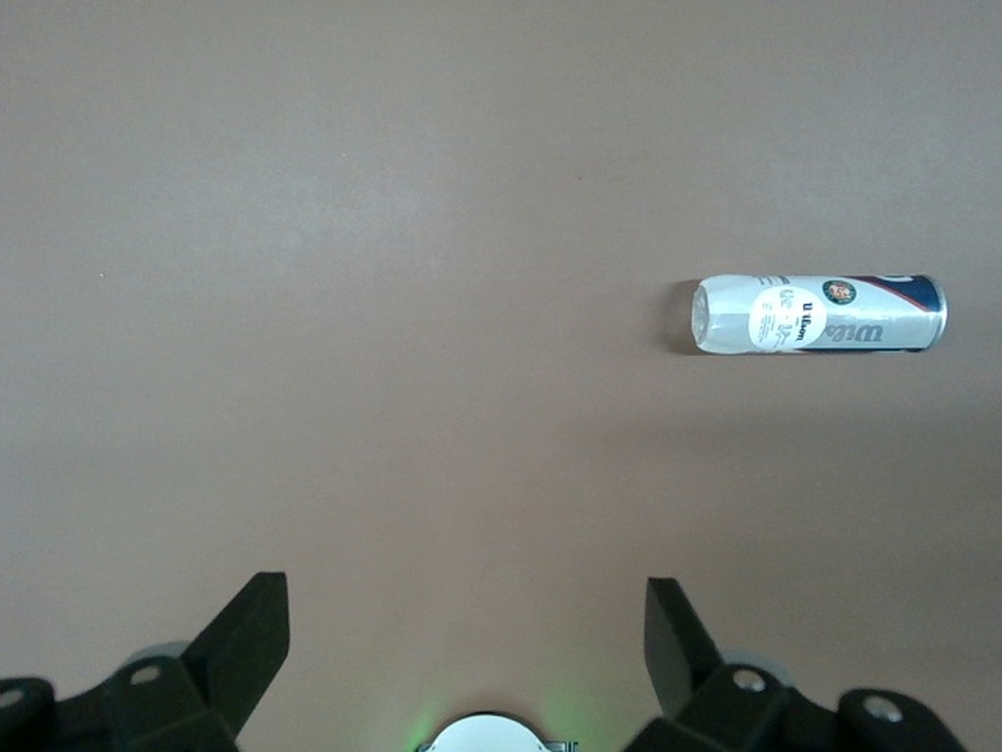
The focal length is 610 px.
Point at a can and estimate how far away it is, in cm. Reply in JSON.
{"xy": [742, 312], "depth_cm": 54.9}
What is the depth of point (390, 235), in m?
0.615
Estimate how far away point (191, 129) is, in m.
0.600
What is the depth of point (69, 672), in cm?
72.7
